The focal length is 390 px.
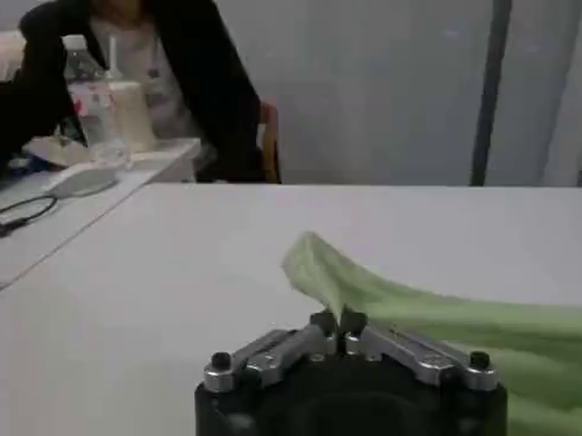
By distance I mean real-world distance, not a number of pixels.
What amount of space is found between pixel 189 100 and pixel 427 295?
786 mm

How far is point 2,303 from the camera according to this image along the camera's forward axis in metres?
0.393

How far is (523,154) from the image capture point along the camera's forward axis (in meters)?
1.720

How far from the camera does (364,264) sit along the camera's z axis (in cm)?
40.7

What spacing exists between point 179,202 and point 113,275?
186mm

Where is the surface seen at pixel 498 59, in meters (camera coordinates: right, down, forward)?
(0.867, -0.661, 1.584)

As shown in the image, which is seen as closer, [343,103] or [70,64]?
[70,64]

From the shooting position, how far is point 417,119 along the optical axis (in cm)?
174.9

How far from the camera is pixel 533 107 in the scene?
163.1 cm

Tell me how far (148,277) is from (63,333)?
0.300ft

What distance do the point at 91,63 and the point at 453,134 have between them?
1.522 meters

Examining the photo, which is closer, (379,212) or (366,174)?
(379,212)

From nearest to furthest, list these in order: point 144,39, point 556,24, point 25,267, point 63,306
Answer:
1. point 63,306
2. point 25,267
3. point 144,39
4. point 556,24

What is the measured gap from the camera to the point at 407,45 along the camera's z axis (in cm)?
163.6

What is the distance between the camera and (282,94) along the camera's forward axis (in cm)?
181.5

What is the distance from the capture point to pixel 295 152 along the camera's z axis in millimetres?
1923

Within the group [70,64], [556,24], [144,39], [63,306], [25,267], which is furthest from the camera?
[556,24]

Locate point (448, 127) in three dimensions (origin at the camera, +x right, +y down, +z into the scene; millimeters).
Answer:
(717, -411, 1738)

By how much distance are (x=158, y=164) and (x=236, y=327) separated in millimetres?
512

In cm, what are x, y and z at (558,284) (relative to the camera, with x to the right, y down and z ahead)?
(25.4, 6.3, 35.3)

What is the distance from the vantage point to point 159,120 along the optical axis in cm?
91.9

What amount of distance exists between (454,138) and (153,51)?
137.3cm

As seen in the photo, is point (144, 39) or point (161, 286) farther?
point (144, 39)
